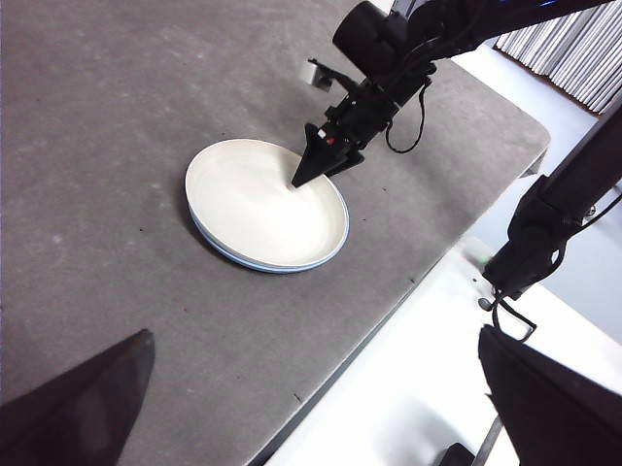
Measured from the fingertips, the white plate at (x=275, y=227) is 0.42 metres away.
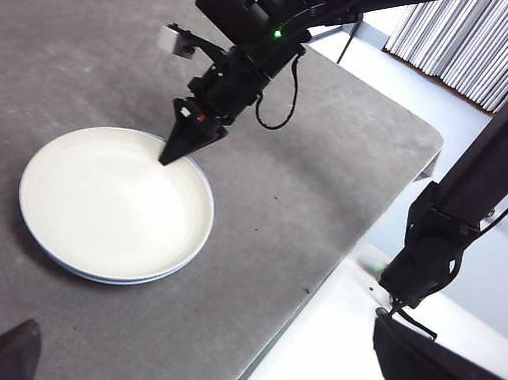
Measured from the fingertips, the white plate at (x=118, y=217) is 0.42 metres away.
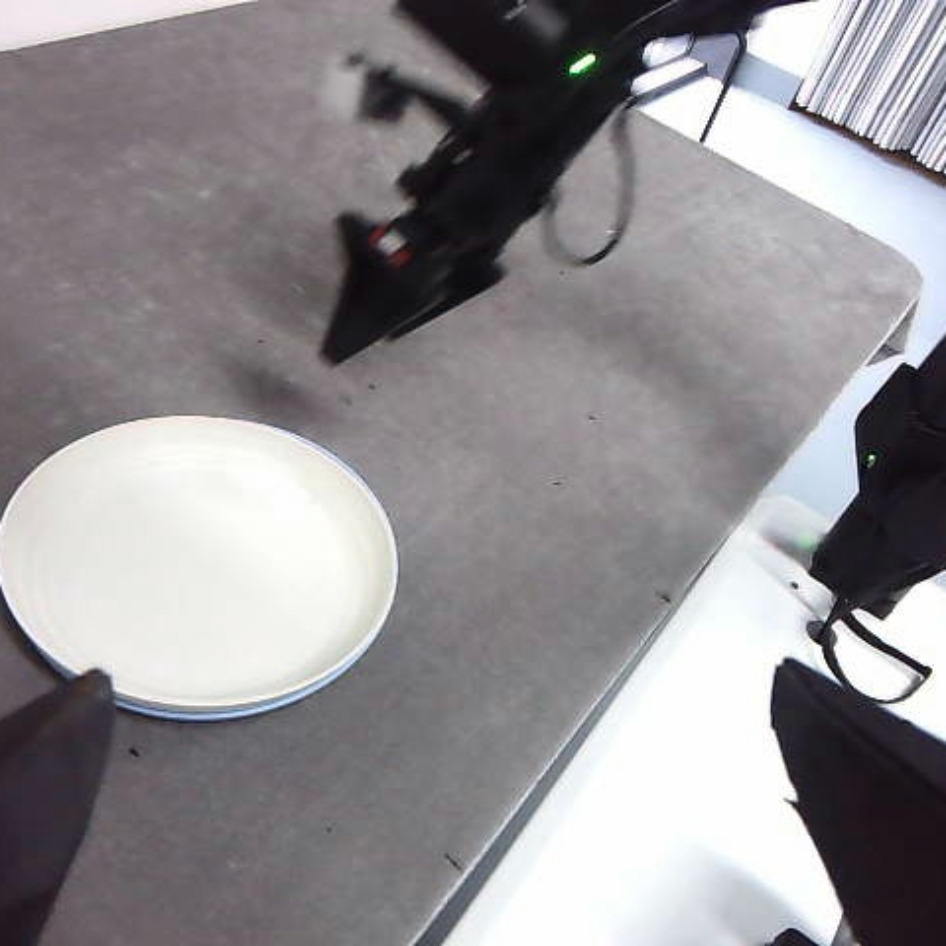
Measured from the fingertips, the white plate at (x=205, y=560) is 0.41 metres away.
